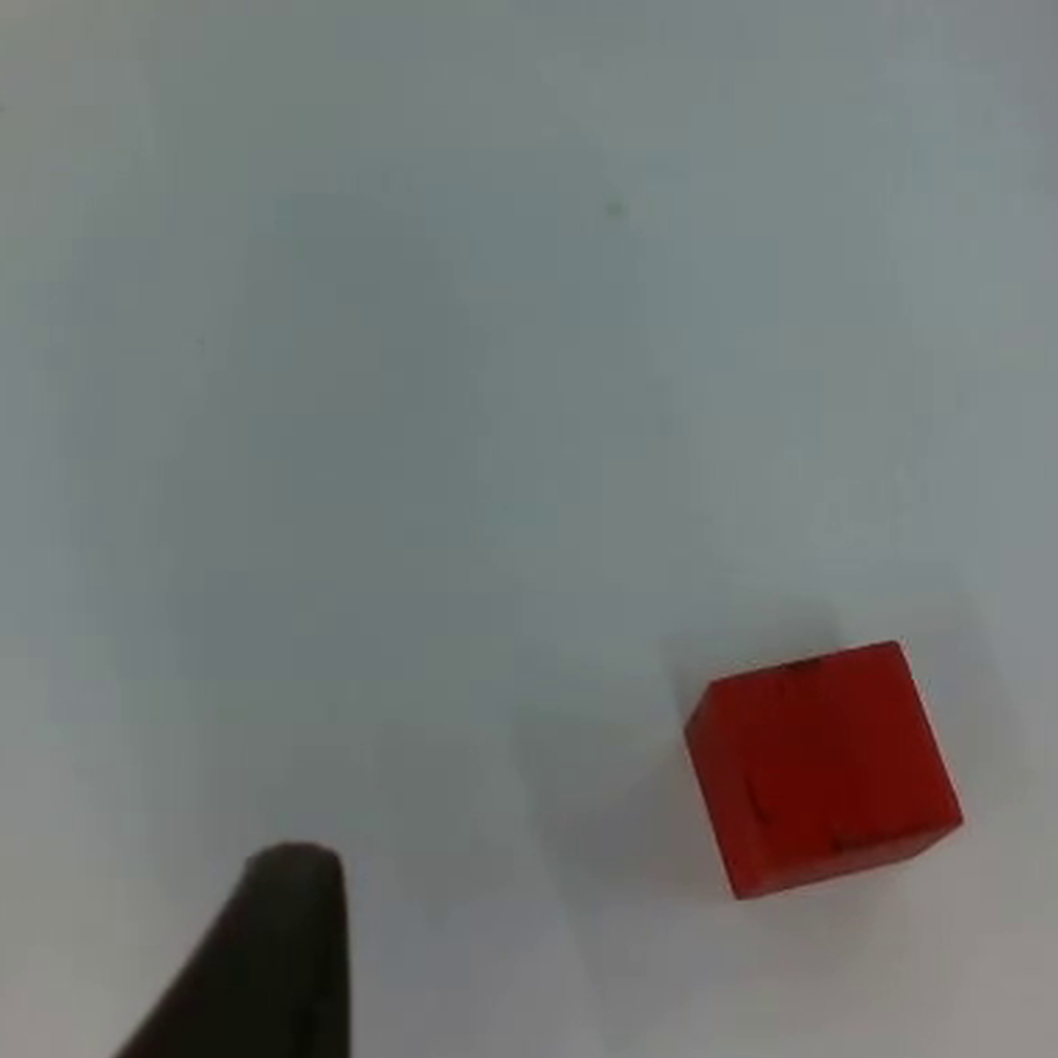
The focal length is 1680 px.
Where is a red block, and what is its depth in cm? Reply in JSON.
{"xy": [819, 763], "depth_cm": 41.4}
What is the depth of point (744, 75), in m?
0.55
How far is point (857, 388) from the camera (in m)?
0.51
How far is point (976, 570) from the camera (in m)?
0.48
